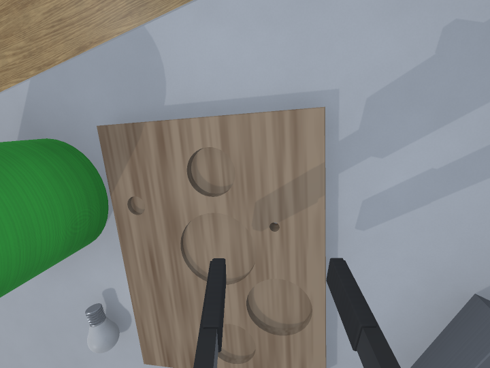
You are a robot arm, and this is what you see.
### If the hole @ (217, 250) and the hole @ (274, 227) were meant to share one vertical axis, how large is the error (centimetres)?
4.0

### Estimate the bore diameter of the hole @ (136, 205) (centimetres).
1.3

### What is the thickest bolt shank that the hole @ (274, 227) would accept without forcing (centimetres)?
0.6

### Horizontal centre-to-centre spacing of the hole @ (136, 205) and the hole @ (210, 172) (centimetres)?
5.7

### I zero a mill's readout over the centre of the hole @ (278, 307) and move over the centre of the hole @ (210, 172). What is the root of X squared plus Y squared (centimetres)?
9.7

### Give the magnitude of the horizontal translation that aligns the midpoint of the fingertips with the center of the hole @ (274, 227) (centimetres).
1.5

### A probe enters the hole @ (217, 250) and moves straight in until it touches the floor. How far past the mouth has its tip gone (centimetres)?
0.4

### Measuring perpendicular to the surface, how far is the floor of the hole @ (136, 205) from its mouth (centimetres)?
0.4

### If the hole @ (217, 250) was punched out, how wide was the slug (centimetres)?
5.0

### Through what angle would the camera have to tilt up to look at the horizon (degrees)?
72

